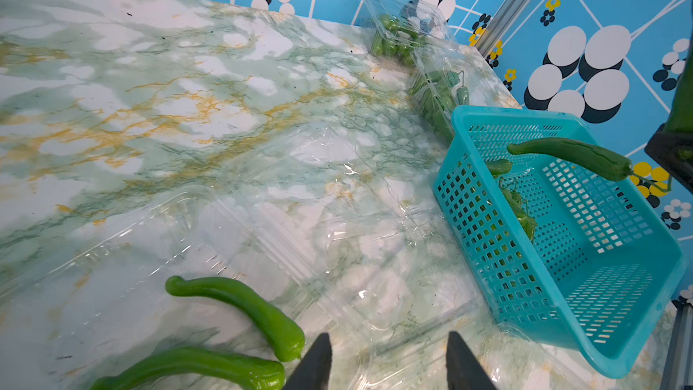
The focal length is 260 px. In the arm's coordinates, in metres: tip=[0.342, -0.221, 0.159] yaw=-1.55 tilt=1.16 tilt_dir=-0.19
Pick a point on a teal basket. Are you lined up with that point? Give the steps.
Teal basket: at (582, 287)
Spot straight below the gripper: (298, 378)
Error right in the picture ≈ 0.376 m
Error up in the picture ≈ 0.113 m
Picture right, in the arm's axes = (cos(yaw), sin(yaw)) = (cos(-1.55), sin(-1.55)) = (0.021, -1.000)
Picture up, in the arm's axes = (-sin(yaw), cos(yaw)) = (1.000, 0.021)
Move = error right × picture right + error up × picture up = 0.376 × (0.021, -1.000) + 0.113 × (1.000, 0.021) = (0.121, -0.374) m
Goal = tip + move = (0.342, -0.221) + (0.121, -0.374) = (0.463, -0.595) m
Length of the move = √(0.121² + (-0.374)²) = 0.393 m
Lined up (within 0.02 m)? 0.393 ≥ 0.02, so no
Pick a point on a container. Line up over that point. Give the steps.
Container: at (94, 315)
Spot straight below the gripper: (298, 378)
Error right in the picture ≈ -0.135 m
Error up in the picture ≈ 0.028 m
Picture right, in the arm's axes = (cos(yaw), sin(yaw)) = (cos(-1.55), sin(-1.55)) = (0.021, -1.000)
Picture up, in the arm's axes = (-sin(yaw), cos(yaw)) = (1.000, 0.021)
Move = error right × picture right + error up × picture up = -0.135 × (0.021, -1.000) + 0.028 × (1.000, 0.021) = (0.025, 0.136) m
Goal = tip + move = (0.342, -0.221) + (0.025, 0.136) = (0.367, -0.085) m
Length of the move = √(0.025² + 0.136²) = 0.138 m
Lined up before the move (within 0.02 m)? 0.138 ≥ 0.02, so no
